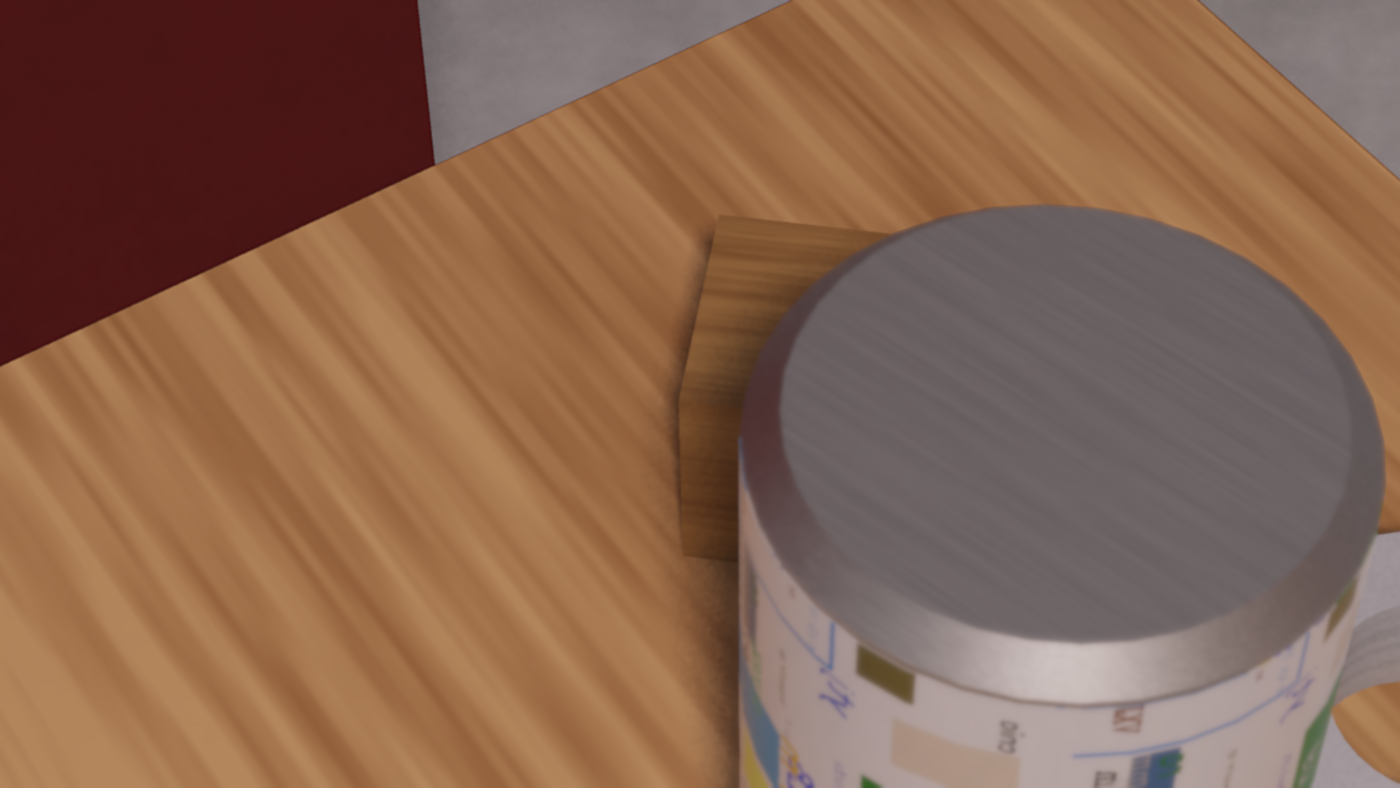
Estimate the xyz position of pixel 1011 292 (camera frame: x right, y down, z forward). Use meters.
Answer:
(0.033, -0.011, 0.329)

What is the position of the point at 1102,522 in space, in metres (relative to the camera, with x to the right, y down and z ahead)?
(0.040, 0.013, 0.309)

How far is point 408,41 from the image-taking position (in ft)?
3.032

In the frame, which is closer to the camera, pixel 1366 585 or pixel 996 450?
pixel 996 450

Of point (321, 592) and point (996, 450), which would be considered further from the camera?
point (321, 592)

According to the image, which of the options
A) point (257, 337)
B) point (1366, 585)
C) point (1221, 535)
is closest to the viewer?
point (1221, 535)

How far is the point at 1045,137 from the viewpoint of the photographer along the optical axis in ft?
1.689

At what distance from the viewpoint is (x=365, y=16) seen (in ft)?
2.975

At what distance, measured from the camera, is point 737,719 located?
0.441 meters

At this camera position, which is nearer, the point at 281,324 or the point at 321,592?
the point at 321,592

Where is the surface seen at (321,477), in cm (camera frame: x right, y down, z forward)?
(-5.7, 1.3, 47.0)

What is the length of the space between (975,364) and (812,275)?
0.126m

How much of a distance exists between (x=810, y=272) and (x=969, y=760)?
14.8cm

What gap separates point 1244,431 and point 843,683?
0.157 ft

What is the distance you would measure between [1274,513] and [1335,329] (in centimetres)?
18.4

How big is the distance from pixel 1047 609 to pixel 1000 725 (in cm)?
1.2

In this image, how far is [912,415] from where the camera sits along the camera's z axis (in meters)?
0.318

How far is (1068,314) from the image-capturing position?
1.073ft

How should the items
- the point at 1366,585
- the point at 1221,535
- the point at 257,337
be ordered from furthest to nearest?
the point at 257,337
the point at 1366,585
the point at 1221,535

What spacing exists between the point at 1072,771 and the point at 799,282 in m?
0.149

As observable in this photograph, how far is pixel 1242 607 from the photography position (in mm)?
303

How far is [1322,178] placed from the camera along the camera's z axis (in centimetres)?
50.8

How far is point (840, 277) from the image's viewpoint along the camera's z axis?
1.086ft
